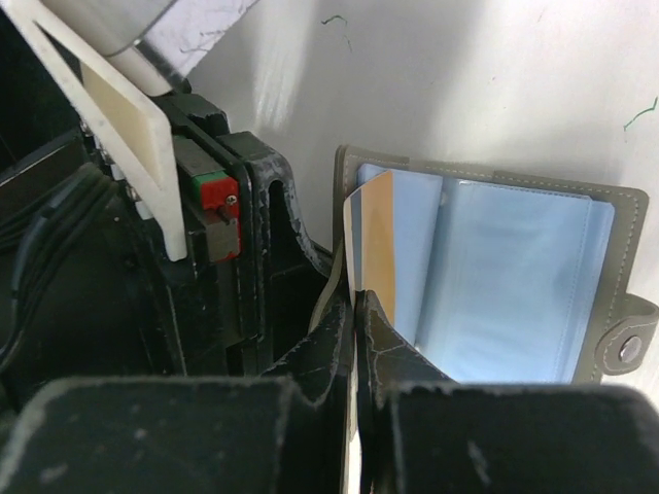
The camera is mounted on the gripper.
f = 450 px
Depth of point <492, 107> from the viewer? Around 18.5 cm.
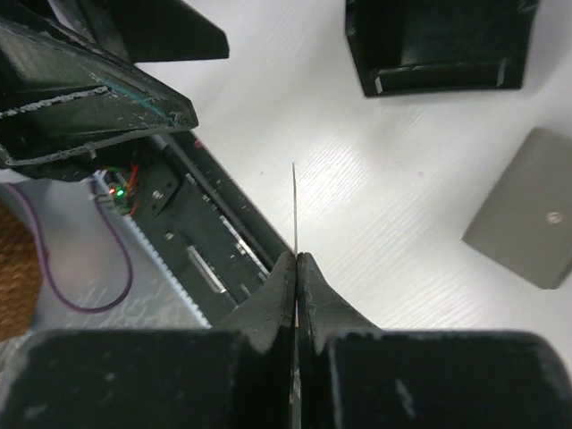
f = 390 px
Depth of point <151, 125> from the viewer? Around 16.6 cm.
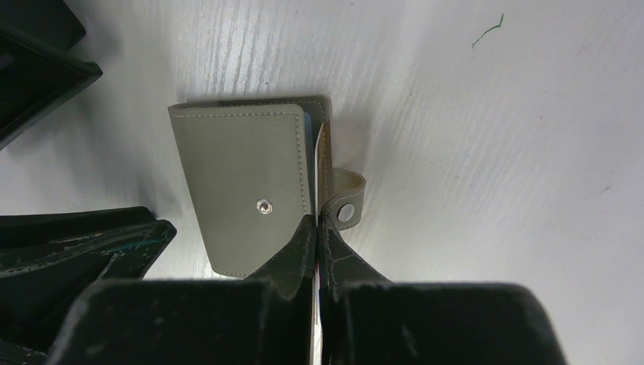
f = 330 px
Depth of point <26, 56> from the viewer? Around 12.9 cm.
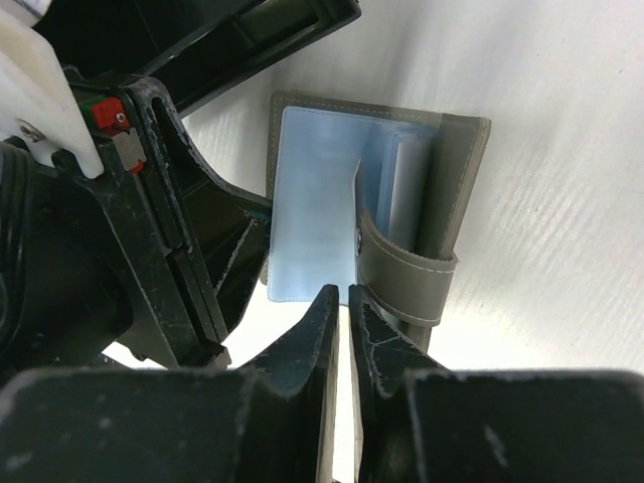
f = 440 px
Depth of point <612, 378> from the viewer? Around 3.3 cm.
